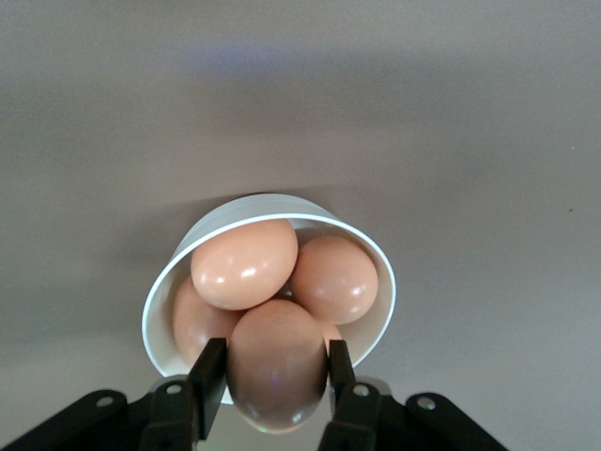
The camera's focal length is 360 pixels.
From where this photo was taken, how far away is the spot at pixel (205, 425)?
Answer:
125 mm
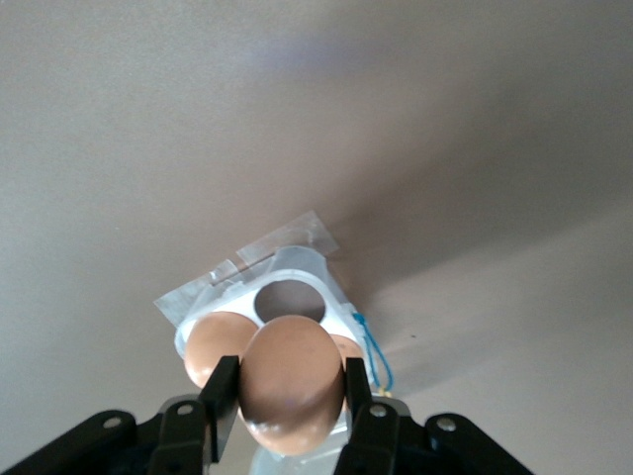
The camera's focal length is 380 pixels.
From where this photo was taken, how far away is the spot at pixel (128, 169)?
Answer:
218 mm
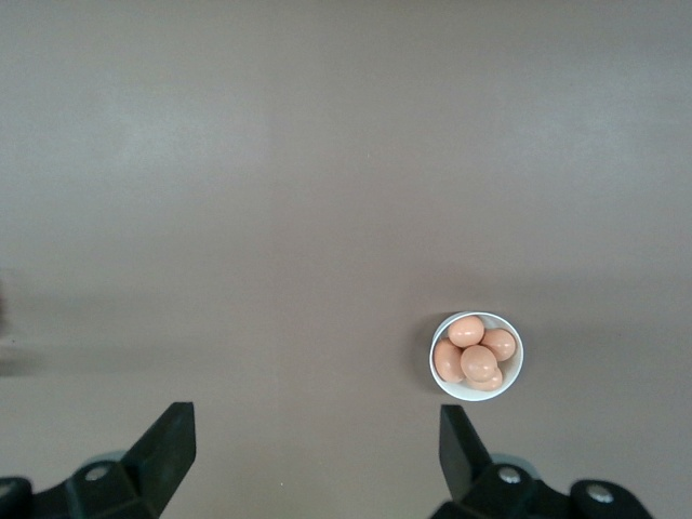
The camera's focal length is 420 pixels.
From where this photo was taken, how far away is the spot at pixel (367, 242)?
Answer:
549 mm
